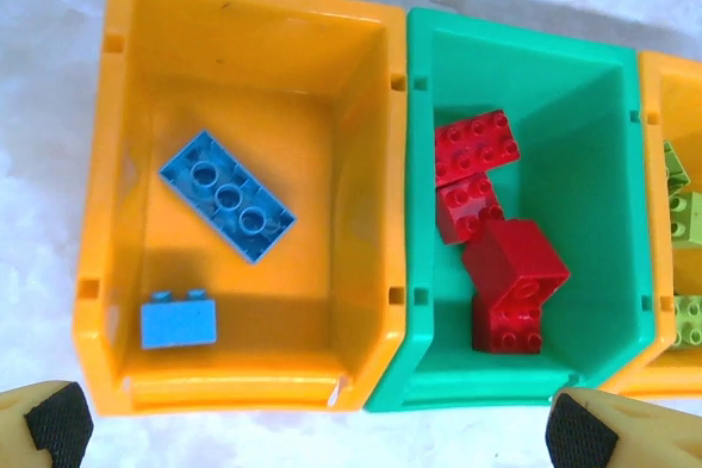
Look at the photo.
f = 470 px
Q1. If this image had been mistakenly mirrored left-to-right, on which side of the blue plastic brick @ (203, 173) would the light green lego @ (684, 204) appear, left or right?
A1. left

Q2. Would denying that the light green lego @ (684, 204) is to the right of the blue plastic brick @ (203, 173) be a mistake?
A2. yes

